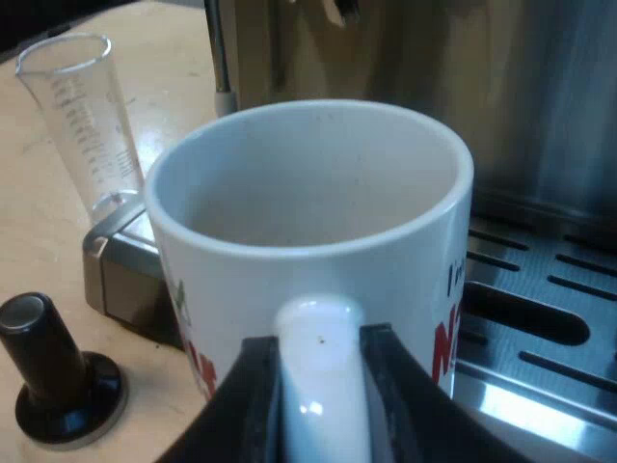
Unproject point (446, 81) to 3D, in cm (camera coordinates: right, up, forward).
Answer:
(6.0, 7.5, 27.6)

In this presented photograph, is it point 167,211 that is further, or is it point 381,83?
point 381,83

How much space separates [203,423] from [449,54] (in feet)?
0.75

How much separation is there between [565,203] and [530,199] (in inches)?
0.63

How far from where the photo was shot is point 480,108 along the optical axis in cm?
27.7

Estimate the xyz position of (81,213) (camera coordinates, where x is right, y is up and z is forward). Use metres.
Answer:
(-0.162, 0.019, 0.407)

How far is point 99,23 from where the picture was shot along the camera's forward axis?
0.68 meters

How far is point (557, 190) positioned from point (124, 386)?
0.759 feet

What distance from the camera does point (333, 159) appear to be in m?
0.18

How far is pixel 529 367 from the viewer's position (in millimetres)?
224

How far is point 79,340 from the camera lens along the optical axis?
0.32m

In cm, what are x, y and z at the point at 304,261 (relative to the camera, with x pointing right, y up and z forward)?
(-0.3, -0.4, 11.5)

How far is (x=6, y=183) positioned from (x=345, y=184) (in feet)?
1.15

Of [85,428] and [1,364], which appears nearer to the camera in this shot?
[85,428]

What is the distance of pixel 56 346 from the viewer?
0.833ft

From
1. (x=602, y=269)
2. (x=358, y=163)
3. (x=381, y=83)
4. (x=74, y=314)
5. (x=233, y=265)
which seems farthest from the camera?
(x=74, y=314)

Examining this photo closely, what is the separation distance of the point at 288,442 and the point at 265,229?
0.333 feet

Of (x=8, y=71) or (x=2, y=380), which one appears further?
(x=8, y=71)

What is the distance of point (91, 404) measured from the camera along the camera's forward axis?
0.27 metres

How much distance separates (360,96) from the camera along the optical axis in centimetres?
30.3

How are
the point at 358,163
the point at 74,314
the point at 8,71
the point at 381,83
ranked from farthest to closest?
1. the point at 8,71
2. the point at 74,314
3. the point at 381,83
4. the point at 358,163

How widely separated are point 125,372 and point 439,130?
0.22 m

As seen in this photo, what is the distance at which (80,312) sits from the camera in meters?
0.34
